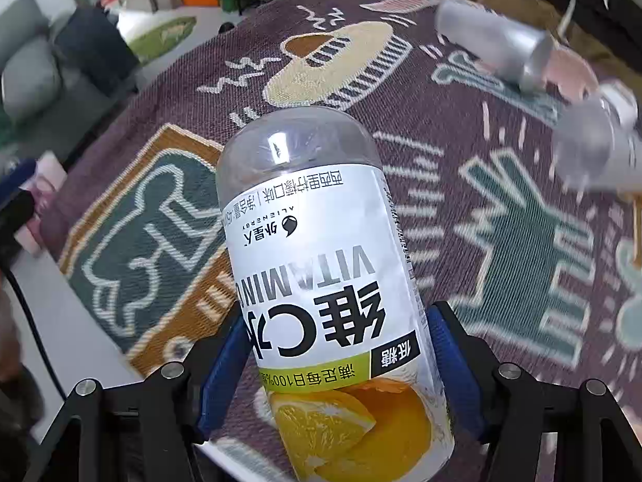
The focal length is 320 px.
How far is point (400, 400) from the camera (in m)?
0.079
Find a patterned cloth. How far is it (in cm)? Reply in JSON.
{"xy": [562, 276], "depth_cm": 21.8}
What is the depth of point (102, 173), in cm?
24.7
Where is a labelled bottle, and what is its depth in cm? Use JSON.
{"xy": [332, 309], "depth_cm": 8.3}
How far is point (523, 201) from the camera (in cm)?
25.1
